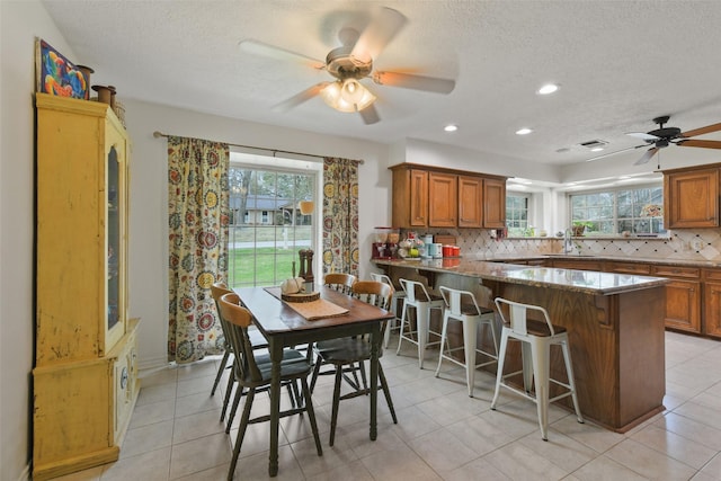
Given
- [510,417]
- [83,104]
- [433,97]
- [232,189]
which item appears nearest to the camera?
[83,104]

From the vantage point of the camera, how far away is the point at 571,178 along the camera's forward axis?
19.0 feet

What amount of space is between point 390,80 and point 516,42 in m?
0.89

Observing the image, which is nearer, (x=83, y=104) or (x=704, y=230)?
(x=83, y=104)

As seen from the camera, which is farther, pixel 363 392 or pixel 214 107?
pixel 214 107

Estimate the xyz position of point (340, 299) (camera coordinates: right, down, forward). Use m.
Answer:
(-0.15, 0.44, 2.49)

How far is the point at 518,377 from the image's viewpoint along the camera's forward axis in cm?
273

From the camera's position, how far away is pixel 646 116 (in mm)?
3443

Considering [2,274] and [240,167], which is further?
[240,167]

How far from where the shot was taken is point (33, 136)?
1753 mm

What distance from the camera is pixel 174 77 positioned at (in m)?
2.66

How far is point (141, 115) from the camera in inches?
124

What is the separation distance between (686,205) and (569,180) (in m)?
1.68

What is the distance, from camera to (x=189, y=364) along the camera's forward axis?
3.28 meters

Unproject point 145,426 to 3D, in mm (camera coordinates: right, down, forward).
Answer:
(-1441, 1248, 2219)

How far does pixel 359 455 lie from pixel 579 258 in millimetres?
4904

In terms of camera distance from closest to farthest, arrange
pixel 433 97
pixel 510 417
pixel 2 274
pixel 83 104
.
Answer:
pixel 2 274
pixel 83 104
pixel 510 417
pixel 433 97

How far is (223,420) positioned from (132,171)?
2.39m

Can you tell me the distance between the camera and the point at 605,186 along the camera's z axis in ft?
19.2

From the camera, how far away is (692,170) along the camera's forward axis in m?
4.32

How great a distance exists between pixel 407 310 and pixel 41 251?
11.2ft

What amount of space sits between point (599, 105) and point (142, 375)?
196 inches

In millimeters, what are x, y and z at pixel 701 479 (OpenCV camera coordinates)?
(1774, 1243, 1720)
